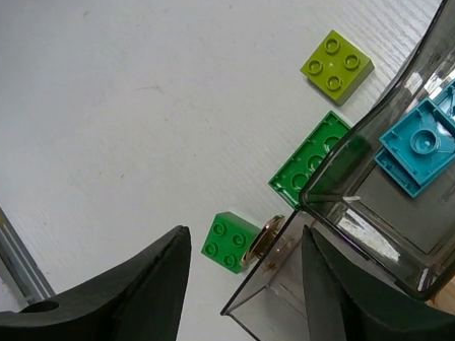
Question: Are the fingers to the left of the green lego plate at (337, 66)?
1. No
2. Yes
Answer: 2

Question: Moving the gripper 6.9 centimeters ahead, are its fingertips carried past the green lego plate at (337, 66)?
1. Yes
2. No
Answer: 2

